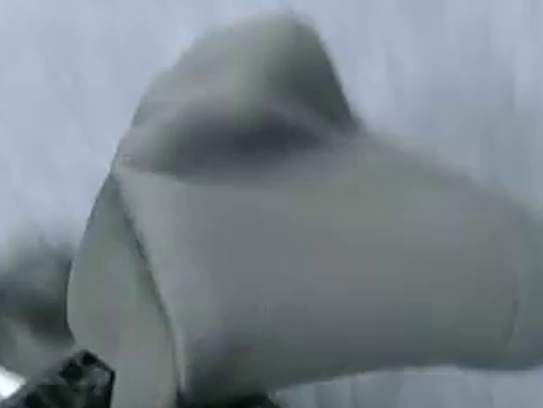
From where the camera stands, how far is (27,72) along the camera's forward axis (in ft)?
1.040

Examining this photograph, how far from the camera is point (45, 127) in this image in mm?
312

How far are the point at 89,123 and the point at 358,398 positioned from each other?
0.145 m

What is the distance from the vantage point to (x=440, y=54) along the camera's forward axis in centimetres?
32.4

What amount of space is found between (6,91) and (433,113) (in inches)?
6.58

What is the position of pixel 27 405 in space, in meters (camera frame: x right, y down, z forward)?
(-0.034, 0.028, 0.108)

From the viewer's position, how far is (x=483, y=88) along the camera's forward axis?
32.2 cm

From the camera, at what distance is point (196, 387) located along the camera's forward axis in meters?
0.115

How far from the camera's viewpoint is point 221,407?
0.382 ft

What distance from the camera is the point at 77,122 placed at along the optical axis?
1.026 ft

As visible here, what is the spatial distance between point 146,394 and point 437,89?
9.13 inches

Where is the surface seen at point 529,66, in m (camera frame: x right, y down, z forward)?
(0.098, -0.052, 0.325)

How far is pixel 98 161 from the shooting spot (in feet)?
1.015

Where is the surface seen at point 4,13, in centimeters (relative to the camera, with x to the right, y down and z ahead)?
(-10.8, -7.7, 32.2)

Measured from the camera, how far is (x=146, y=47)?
1.050 feet
